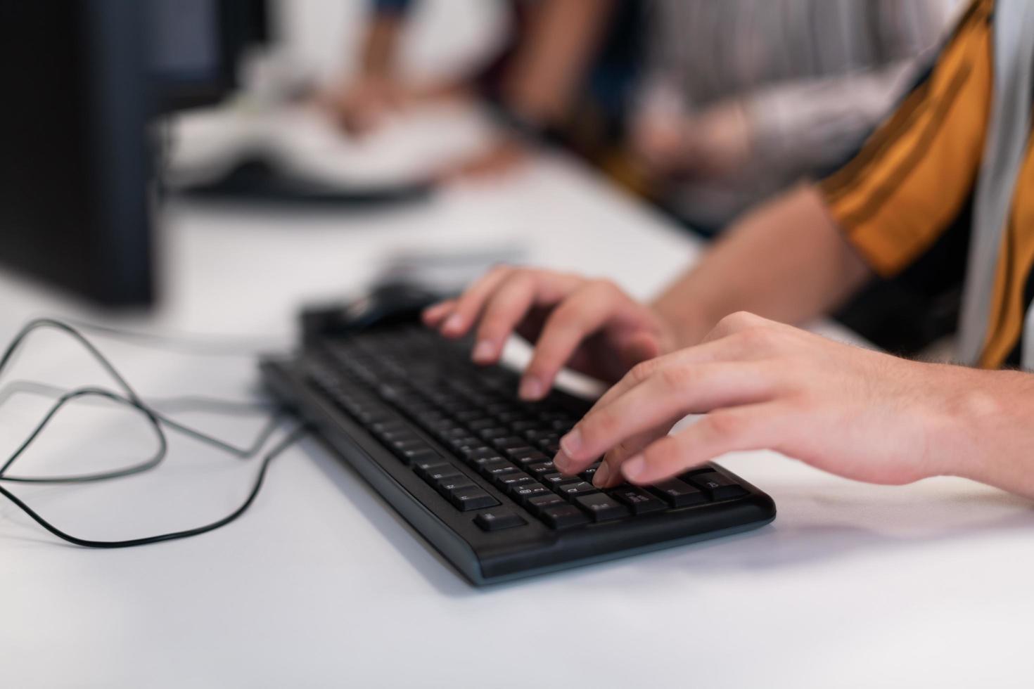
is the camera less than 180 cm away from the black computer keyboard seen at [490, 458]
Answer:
Yes.
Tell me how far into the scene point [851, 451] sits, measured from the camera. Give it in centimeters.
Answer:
Estimated at 76.2 cm.
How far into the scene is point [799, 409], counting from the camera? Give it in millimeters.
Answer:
I'd estimate 755 mm.
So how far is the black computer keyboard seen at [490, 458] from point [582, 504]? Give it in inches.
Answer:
They're about 3.1 in apart.
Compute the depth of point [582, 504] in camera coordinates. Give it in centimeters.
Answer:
The camera is 75.4 cm from point [582, 504].
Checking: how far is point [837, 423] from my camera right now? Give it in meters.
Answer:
Its depth is about 0.758 m.
